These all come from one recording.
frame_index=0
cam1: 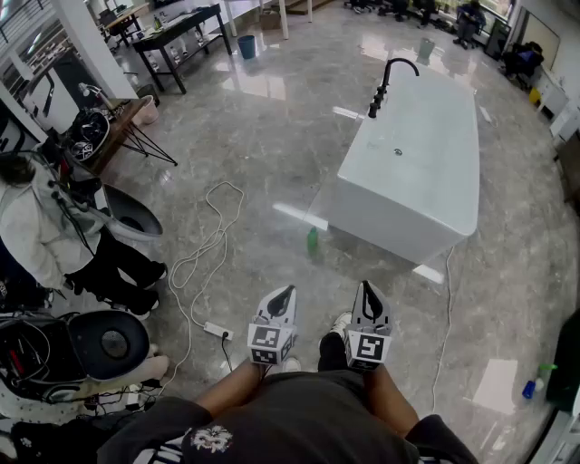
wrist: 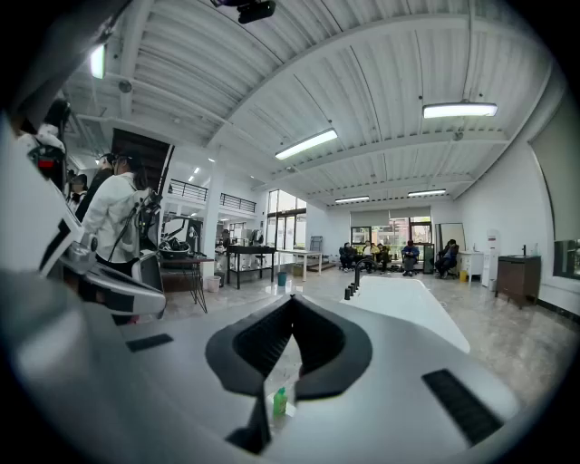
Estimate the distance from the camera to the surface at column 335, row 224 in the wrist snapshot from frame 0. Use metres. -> Measured from the camera, the surface at column 335, row 224 in the wrist snapshot from frame 0 is 5.83 m away.
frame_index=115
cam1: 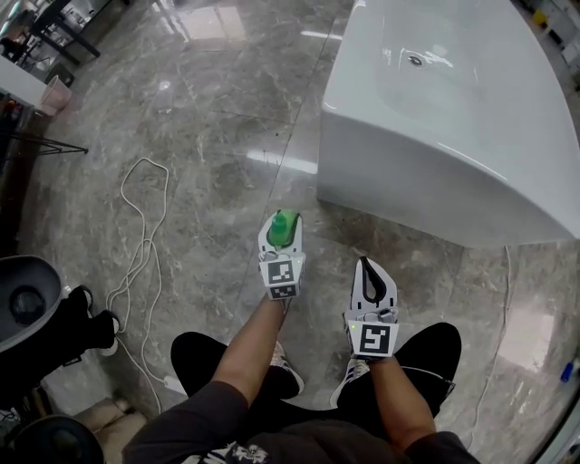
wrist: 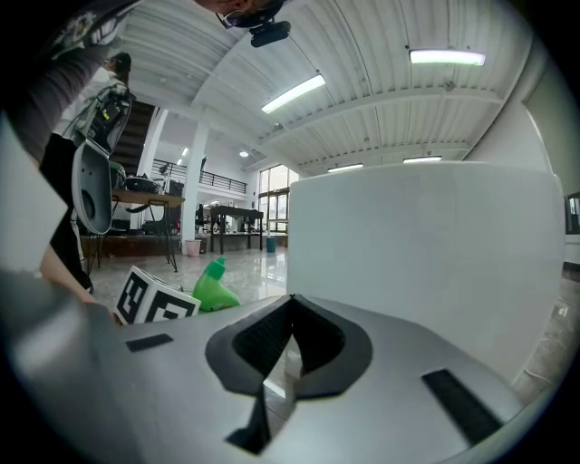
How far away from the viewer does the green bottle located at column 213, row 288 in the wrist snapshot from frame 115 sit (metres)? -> The green bottle located at column 213, row 288 in the wrist snapshot from frame 115 has a depth from the camera of 0.21 m.
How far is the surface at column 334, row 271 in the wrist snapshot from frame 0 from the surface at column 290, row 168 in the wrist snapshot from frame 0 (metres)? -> Measured point to point, the surface at column 334, row 271 in the wrist snapshot from frame 0 and the surface at column 290, row 168 in the wrist snapshot from frame 0 are 3.86 m apart.
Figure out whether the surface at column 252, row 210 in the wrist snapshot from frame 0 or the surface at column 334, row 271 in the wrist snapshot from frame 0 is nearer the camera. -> Looking at the surface at column 334, row 271 in the wrist snapshot from frame 0 and the surface at column 252, row 210 in the wrist snapshot from frame 0, the camera sits closer to the surface at column 334, row 271 in the wrist snapshot from frame 0.
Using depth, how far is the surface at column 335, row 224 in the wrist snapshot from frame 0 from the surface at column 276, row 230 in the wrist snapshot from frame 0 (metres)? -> Taking depth into account, the surface at column 335, row 224 in the wrist snapshot from frame 0 and the surface at column 276, row 230 in the wrist snapshot from frame 0 are 2.65 m apart.
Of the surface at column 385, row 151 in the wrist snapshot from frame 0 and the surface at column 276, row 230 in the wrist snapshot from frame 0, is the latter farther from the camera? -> yes
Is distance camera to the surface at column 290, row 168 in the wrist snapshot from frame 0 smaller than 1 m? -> no
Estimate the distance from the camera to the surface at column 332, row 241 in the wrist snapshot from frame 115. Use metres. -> In camera coordinates, the surface at column 332, row 241 in the wrist snapshot from frame 115 has a depth of 0.28 m.
